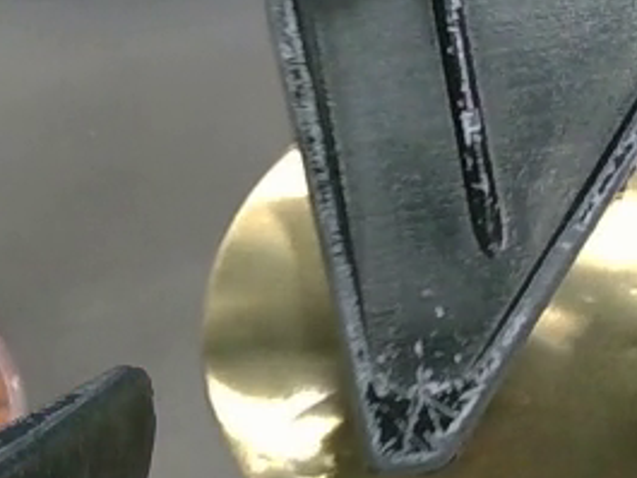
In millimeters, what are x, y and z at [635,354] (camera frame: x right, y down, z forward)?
(49, 18, 140)

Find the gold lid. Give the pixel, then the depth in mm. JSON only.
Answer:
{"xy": [604, 440], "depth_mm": 141}

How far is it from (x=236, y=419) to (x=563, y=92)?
0.071m

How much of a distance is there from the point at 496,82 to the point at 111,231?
0.265m

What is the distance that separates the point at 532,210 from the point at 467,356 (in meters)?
0.023

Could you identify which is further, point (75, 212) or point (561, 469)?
point (75, 212)

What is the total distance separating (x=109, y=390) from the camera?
13.5 cm

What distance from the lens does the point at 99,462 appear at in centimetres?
13.1

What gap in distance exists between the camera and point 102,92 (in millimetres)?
384

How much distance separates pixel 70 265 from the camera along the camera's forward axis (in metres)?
0.366

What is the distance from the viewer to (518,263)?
0.131 metres

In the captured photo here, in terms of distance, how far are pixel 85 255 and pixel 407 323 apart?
10.06 inches

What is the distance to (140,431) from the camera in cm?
14.7

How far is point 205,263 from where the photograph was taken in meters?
0.392

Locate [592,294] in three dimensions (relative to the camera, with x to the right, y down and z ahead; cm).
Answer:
(4.2, 0.8, 14.0)

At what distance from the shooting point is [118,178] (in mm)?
381

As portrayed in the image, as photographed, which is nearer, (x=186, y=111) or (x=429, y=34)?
(x=429, y=34)

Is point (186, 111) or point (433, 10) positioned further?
point (186, 111)
